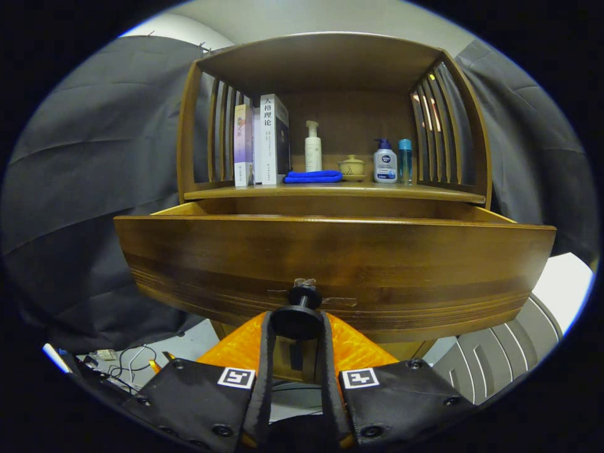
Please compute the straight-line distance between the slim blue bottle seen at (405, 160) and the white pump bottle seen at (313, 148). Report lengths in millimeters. Just about 252mm.
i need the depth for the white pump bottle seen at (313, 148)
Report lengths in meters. Roughly 0.510m.
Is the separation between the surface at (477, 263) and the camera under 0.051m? No
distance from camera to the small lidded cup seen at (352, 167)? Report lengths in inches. 20.3in.
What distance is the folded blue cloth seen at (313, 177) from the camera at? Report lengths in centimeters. It's about 47.5cm away.
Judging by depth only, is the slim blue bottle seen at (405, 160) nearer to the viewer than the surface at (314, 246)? No
